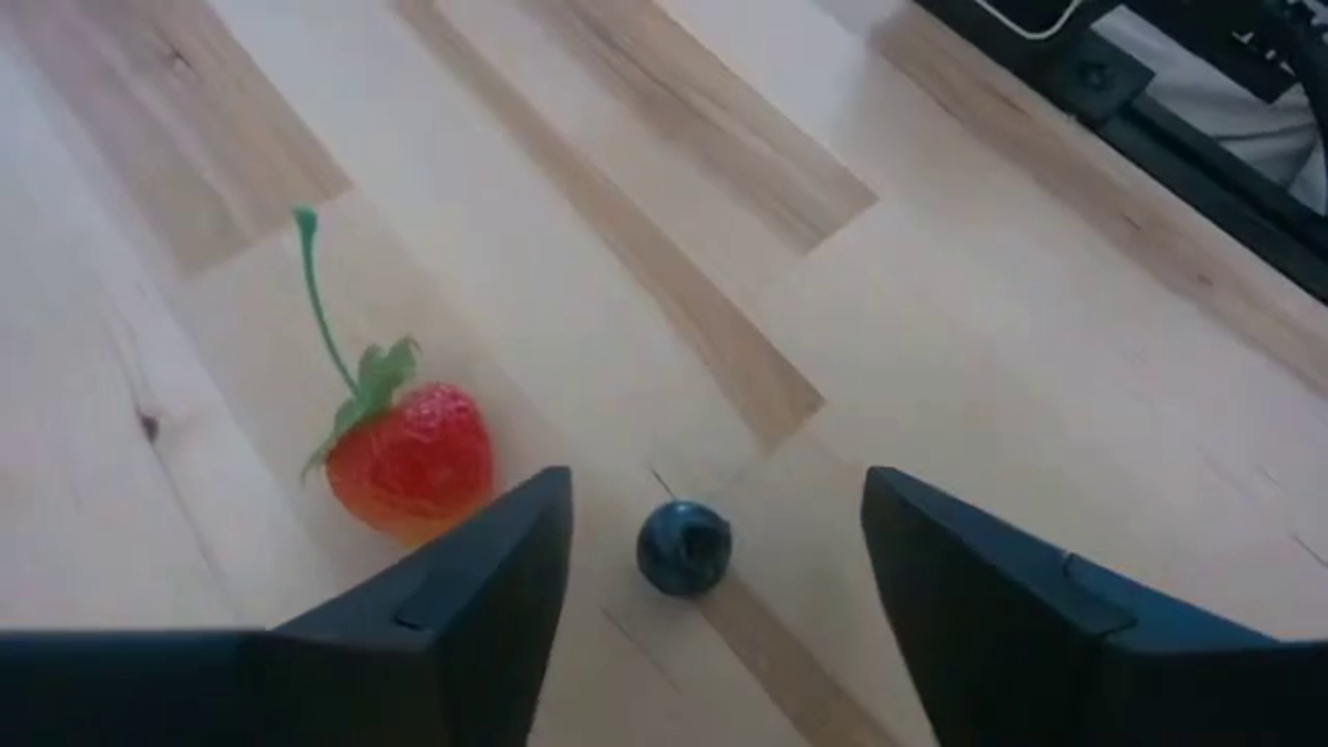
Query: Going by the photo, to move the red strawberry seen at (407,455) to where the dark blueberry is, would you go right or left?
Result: right
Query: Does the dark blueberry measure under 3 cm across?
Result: yes
